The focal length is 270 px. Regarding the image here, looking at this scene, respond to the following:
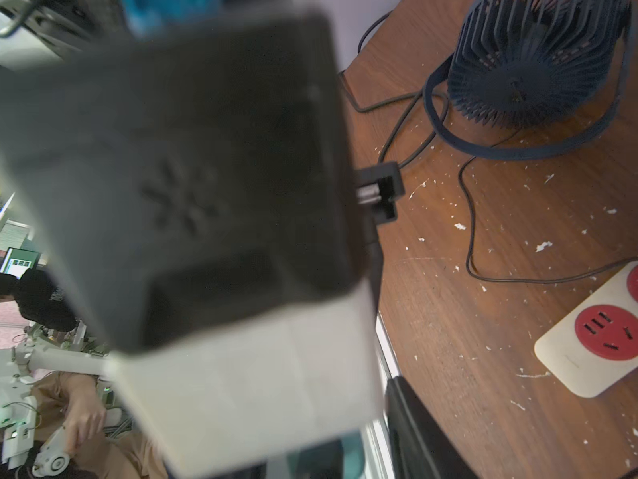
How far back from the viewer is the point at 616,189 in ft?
0.758

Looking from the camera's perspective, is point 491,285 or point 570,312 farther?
point 491,285

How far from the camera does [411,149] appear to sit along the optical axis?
40.2 centimetres

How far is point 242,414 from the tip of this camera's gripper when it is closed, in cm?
6.7

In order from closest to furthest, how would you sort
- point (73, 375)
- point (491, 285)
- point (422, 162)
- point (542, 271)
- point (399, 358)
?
point (542, 271), point (491, 285), point (399, 358), point (422, 162), point (73, 375)

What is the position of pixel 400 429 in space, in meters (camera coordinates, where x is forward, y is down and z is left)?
(0.077, 0.051, -0.024)

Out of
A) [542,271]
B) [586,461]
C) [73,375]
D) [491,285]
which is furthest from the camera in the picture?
[73,375]

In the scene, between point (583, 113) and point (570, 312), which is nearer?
point (570, 312)

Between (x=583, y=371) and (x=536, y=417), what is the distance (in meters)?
0.056

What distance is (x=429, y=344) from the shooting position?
1.019 ft

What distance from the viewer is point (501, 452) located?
0.790 feet

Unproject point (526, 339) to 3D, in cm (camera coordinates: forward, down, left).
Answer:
(24.9, 8.8, -19.4)

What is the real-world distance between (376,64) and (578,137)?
36.8cm

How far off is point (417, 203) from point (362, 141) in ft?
0.576

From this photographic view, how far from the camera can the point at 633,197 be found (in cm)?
22.2

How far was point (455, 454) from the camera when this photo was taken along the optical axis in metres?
0.062

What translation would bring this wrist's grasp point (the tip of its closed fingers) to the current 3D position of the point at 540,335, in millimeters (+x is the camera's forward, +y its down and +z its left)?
(148, 30, -201)

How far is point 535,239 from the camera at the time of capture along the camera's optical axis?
0.264 m

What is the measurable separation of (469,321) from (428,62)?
370 millimetres

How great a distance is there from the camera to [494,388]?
257 mm

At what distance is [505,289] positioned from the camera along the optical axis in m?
0.271

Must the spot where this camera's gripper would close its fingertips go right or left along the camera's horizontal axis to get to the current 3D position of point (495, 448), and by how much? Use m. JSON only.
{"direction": "right", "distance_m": 0.161}

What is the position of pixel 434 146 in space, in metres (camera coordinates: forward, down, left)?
(0.375, -0.121, -0.161)

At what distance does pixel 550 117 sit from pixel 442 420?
30.7 centimetres

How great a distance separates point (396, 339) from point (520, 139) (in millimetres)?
256

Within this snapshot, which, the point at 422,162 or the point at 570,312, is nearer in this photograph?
the point at 570,312

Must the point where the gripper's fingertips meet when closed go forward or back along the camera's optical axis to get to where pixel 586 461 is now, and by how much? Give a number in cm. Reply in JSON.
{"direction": "forward", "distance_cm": 10.9}
